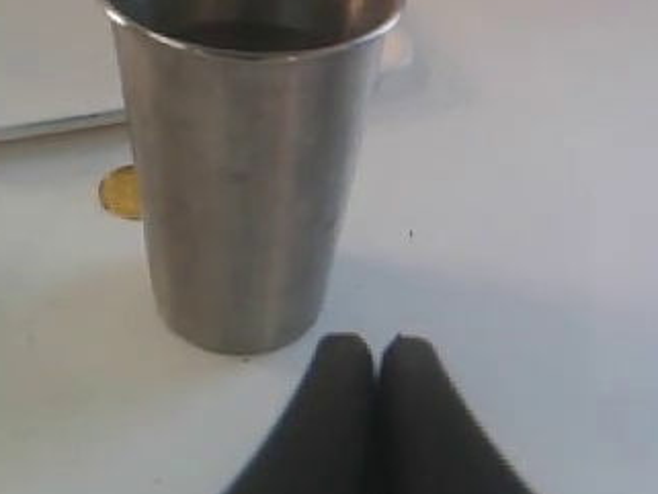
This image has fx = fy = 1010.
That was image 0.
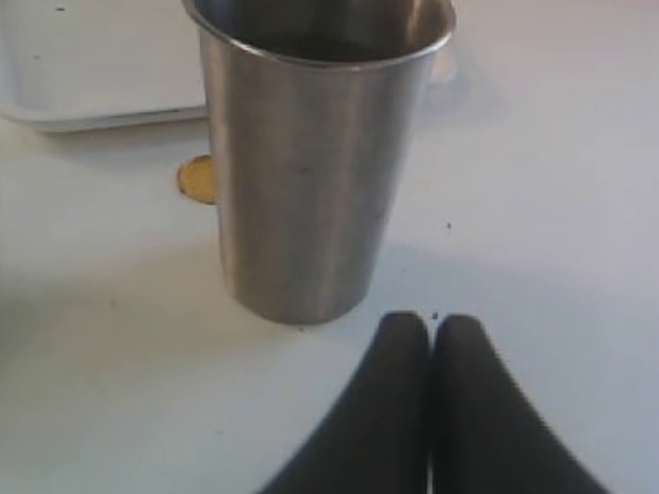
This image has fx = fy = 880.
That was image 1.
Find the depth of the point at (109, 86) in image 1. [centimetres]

46.8 cm

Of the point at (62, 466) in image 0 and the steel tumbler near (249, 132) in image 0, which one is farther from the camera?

The point at (62, 466) in image 0

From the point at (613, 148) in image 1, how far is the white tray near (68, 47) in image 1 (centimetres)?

30.4 cm

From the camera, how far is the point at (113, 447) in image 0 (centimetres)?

31.8 cm

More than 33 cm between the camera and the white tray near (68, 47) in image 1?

Yes

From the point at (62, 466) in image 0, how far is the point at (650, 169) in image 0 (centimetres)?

28.7 cm

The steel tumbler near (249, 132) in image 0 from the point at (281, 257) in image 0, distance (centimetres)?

5.8 cm

